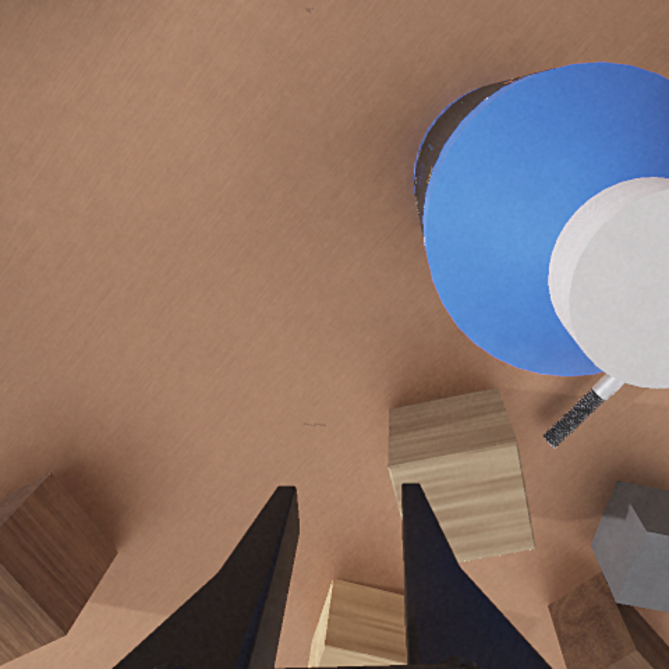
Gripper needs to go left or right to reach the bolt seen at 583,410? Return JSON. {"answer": "right"}
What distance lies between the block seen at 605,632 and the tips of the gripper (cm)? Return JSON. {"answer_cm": 18.9}
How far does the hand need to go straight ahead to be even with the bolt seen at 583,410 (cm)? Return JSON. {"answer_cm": 11.0}
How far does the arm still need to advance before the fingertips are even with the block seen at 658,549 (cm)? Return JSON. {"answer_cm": 8.5}
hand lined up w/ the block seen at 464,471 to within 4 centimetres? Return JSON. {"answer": false}
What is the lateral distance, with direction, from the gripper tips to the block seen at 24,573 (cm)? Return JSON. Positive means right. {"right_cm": -13.2}
